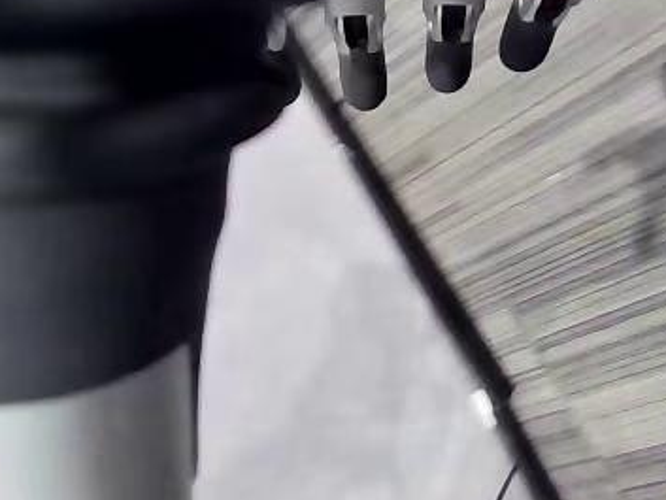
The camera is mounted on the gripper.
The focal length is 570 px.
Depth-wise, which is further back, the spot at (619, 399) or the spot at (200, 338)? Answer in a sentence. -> Given the spot at (619, 399) and the spot at (200, 338), the farther one from the lens is the spot at (619, 399).
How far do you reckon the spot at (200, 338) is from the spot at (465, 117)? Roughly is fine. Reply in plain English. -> Straight-line distance, the spot at (200, 338) to the spot at (465, 117): 63 centimetres.
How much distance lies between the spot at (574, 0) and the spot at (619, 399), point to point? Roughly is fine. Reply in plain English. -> Straight-line distance, the spot at (574, 0) to the spot at (619, 399): 61 centimetres.
